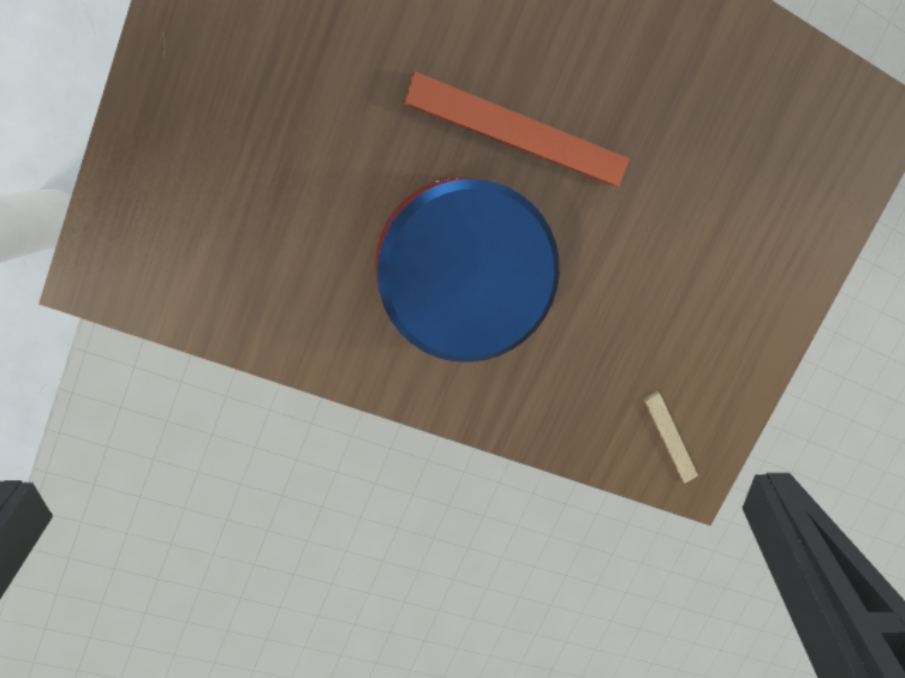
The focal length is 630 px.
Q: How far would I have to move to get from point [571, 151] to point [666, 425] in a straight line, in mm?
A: 165
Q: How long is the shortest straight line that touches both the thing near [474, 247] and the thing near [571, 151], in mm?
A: 20
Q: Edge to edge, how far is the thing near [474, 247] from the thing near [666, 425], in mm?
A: 90
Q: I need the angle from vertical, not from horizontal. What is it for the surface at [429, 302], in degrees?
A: 90
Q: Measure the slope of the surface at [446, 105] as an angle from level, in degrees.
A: 0
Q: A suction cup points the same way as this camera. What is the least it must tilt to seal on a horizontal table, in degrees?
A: 18
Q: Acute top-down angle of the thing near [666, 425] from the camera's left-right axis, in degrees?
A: 61
